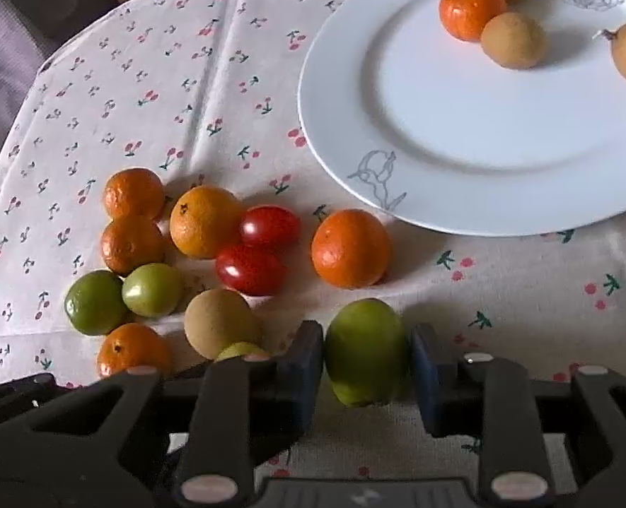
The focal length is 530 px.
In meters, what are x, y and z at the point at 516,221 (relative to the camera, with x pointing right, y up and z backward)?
(0.069, 0.011, -0.170)

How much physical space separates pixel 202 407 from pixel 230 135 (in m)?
0.213

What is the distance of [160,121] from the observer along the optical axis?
0.310 m

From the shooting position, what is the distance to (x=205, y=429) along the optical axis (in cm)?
7.4

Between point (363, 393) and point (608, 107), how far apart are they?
148mm

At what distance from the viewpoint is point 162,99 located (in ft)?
1.060

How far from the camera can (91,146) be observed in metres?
0.333

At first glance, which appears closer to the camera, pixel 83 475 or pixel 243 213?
pixel 83 475

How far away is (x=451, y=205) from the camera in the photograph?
0.184m

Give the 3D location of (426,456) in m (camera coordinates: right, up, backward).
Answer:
(0.034, -0.065, -0.155)

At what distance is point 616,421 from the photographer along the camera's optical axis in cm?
6.6

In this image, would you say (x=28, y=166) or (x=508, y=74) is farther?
(x=28, y=166)

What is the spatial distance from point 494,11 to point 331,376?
17.6cm

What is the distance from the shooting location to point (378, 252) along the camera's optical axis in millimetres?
183

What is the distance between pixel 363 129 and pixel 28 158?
0.284 meters

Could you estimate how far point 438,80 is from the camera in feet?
0.745

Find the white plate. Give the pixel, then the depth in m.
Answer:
(420,188), 0.194 m
